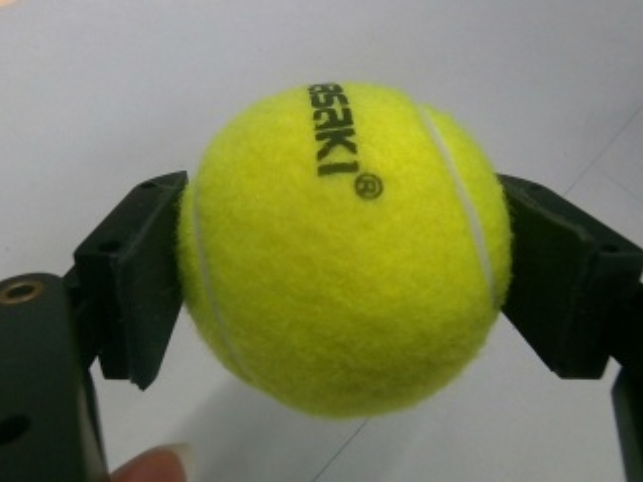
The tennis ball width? 2.6 inches
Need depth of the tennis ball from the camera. 2.9 inches
